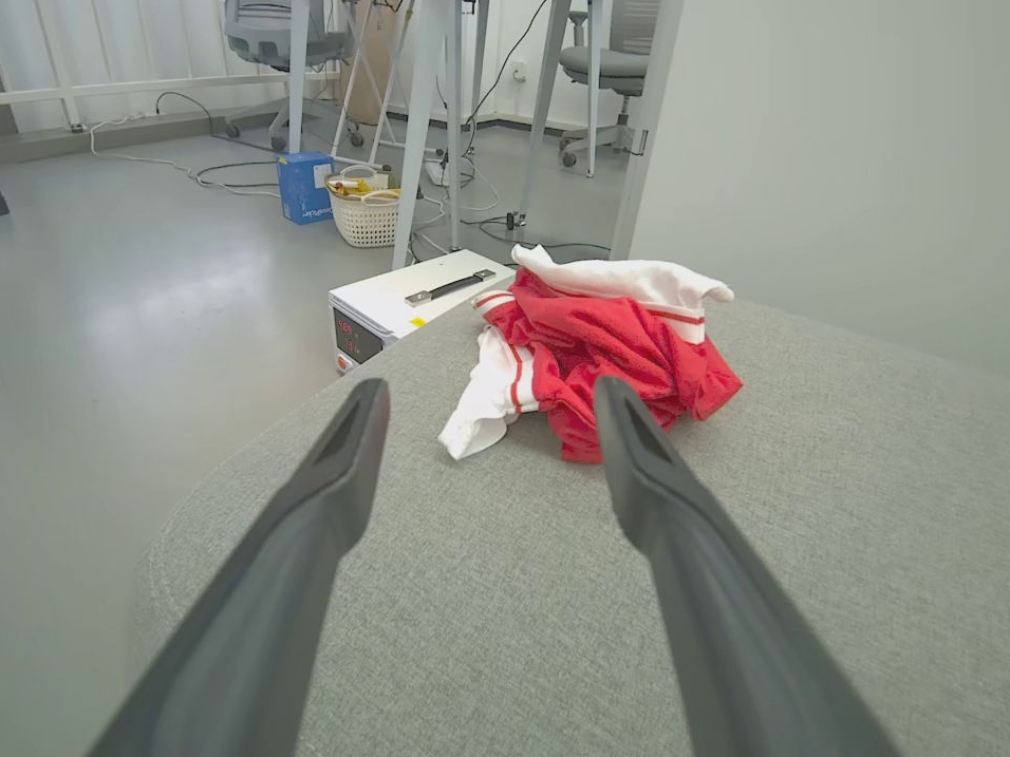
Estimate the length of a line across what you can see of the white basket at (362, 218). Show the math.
Actual size ≈ 19.0 cm
Opposite edges: (362, 177), (362, 247)
Size in pixels = 247 − 177 = 70 px
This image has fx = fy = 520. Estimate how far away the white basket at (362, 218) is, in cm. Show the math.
Distance = focal length × actual size ÷ size in pixels = 520 × 19.0 ÷ 70 = 141.1 cm
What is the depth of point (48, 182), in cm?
202.3
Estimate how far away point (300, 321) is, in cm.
116.5
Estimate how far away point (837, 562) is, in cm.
24.0
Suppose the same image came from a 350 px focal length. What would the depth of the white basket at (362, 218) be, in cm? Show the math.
Distance = focal length × actual size ÷ size in pixels = 350 × 19.0 ÷ 70 = 95.0 cm
